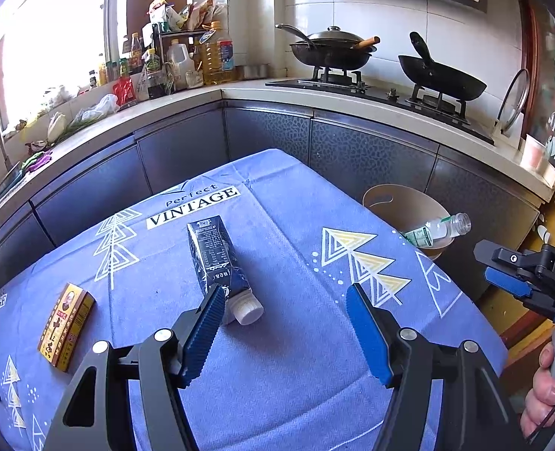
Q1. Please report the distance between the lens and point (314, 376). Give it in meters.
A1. The camera is 0.188 meters from point (314, 376).

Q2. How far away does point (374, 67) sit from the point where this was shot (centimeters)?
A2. Its depth is about 82.5 centimeters.

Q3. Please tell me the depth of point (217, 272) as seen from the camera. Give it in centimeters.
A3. The camera is 21.9 centimeters from point (217, 272).

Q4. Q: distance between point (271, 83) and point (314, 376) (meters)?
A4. Roughly 0.849 meters in a straight line.

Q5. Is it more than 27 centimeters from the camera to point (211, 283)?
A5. No

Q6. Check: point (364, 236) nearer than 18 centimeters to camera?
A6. No

